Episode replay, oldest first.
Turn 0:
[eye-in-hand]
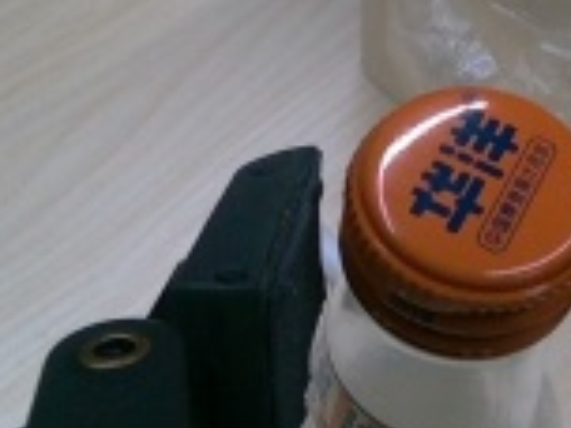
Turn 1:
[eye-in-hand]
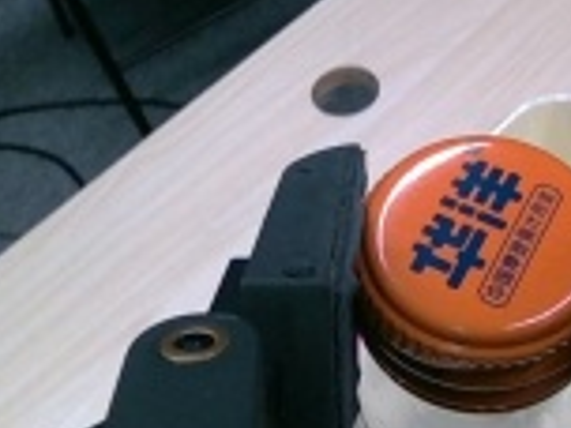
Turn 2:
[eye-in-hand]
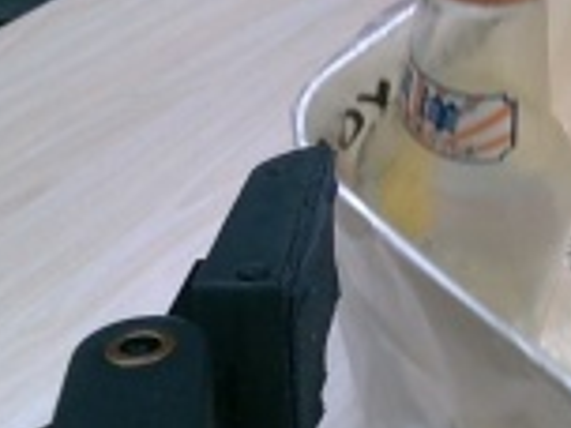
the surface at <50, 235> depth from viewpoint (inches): 15
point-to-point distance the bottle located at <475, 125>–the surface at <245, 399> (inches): 5
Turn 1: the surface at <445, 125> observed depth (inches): 22
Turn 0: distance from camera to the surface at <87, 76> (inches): 15
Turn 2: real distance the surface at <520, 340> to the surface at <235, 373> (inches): 4
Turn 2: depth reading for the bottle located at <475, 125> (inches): 7
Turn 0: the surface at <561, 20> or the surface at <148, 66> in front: surface at <561, 20>
